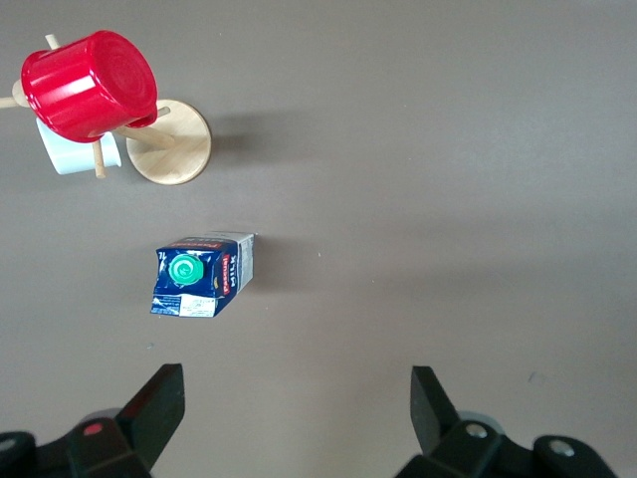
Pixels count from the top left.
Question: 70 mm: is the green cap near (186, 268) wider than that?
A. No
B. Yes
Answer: A.

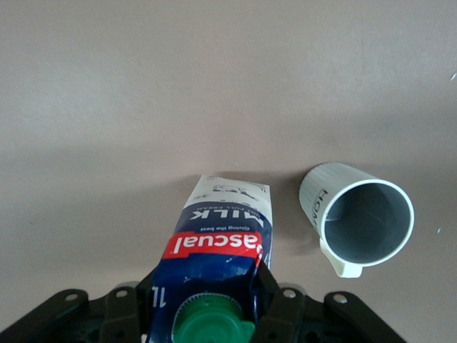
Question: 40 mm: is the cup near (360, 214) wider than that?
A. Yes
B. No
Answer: A.

